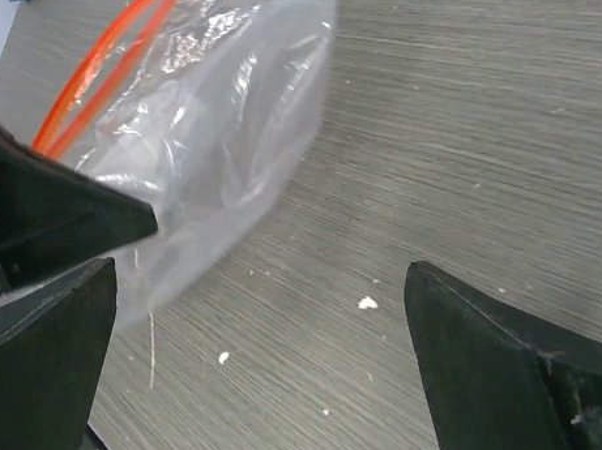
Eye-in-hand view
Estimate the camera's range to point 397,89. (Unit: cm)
The camera is 28.7 cm from point 397,89.
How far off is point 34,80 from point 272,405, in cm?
~45.5 cm
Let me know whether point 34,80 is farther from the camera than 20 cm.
Yes
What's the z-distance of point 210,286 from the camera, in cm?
Roughly 34.1 cm from the viewpoint.
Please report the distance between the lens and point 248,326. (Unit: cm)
Close to 31.9 cm.
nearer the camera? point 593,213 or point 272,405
Looks like point 593,213.
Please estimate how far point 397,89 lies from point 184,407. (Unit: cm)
Around 24.1 cm.
